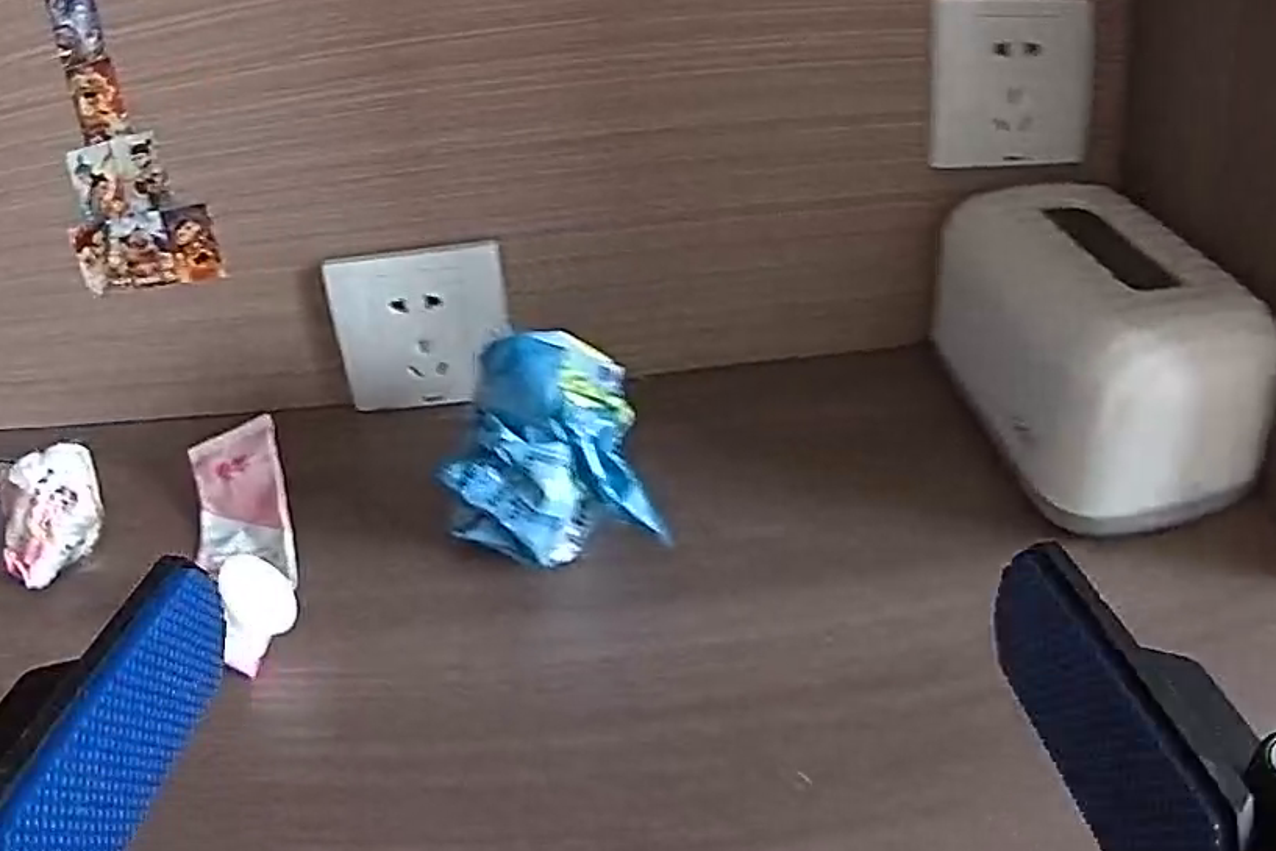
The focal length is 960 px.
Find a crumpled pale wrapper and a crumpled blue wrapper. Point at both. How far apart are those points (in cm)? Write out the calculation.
Crumpled pale wrapper: pixel (52, 511), depth ≈ 36.2 cm
Crumpled blue wrapper: pixel (547, 464), depth ≈ 34.1 cm
Difference across the image ≈ 22.4 cm
Depth difference = 36.2 − 34.1 = 2.1 cm
Straight-line distance = √(difference across the image² + depth difference²) = √(22.4² + 2.1²) = 22.5 cm
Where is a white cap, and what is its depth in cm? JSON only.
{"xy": [256, 606], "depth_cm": 31.5}
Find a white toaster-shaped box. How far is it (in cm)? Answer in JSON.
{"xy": [1106, 355], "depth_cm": 31.7}
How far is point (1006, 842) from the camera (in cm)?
23.6
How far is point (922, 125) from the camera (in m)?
0.440
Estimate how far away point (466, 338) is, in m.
0.469
